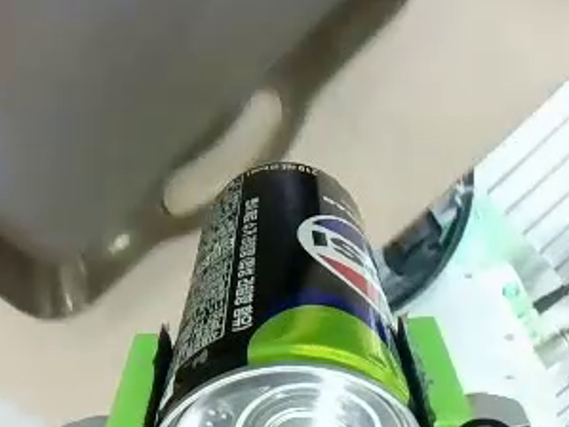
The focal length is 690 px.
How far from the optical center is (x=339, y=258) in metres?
0.15

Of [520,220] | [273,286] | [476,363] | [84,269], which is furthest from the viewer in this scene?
[520,220]

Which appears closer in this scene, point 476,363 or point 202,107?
point 202,107

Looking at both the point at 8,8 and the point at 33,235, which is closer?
the point at 8,8

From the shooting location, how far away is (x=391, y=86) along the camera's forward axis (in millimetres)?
358

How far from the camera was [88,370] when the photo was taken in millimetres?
431

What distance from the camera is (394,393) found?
112 mm

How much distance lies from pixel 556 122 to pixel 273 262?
479 mm

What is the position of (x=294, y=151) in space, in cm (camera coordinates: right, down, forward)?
(0.5, -3.3, 36.9)

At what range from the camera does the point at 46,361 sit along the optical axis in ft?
1.39

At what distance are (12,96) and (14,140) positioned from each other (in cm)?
2.5

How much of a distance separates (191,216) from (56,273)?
9.2 cm

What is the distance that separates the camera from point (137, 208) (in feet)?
1.22

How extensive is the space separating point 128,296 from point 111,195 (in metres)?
0.07

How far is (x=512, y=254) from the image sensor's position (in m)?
0.59

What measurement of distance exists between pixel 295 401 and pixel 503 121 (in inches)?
11.88

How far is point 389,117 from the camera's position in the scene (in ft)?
1.20

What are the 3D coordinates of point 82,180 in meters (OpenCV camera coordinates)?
(-0.109, -0.017, 0.362)

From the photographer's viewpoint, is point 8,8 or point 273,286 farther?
point 8,8

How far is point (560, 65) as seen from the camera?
0.36 meters

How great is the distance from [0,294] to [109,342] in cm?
8.0

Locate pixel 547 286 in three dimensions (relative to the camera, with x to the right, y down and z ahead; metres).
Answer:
(0.239, 0.069, 0.597)

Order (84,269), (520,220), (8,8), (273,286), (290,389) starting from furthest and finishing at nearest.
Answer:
(520,220)
(84,269)
(8,8)
(273,286)
(290,389)
